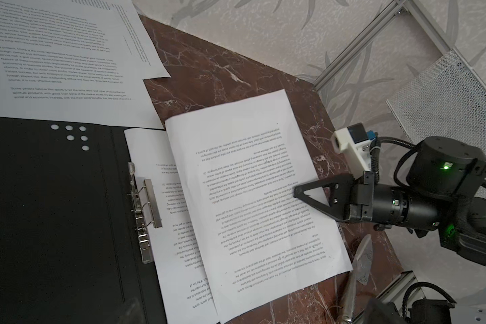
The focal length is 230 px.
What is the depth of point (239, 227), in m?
0.35
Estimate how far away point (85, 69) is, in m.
0.36
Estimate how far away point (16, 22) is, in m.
0.33
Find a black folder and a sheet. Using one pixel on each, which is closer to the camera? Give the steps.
Black folder: pixel (37, 267), depth ≈ 23.4 cm
Sheet: pixel (270, 245), depth ≈ 35.1 cm
Compare the depths: 23.4 < 35.1
Closer to the camera: black folder
